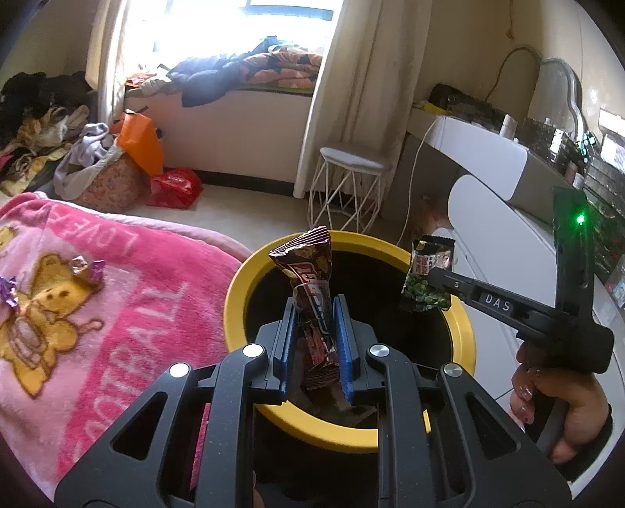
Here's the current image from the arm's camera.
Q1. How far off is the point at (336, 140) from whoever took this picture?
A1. The camera is 118.2cm from the point at (336, 140).

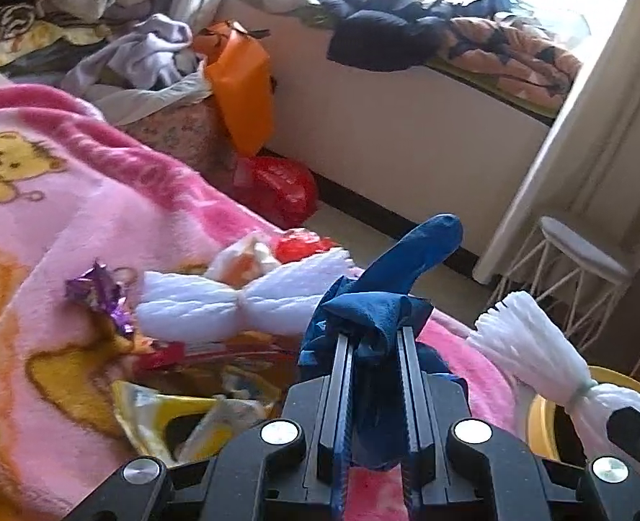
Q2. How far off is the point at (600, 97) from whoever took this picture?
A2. The camera is 104.0cm from the point at (600, 97).

